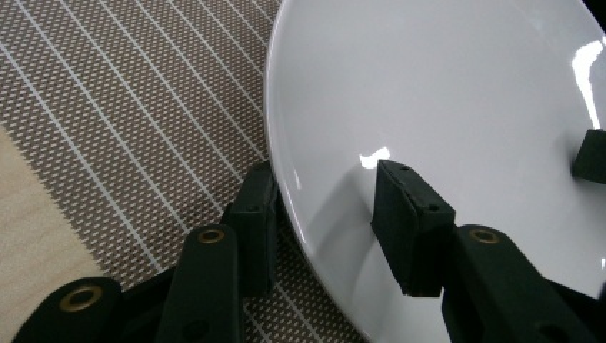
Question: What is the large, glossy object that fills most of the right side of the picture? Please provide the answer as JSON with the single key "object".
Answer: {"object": "white plate"}

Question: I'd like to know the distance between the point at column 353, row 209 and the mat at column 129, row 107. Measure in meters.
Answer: about 0.09 meters

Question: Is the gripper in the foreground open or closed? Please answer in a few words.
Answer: The gripper is open.

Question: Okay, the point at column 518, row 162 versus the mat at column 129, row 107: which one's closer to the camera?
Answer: the mat at column 129, row 107

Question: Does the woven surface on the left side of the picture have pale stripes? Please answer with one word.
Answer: Yes

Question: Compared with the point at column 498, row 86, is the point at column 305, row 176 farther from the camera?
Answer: no

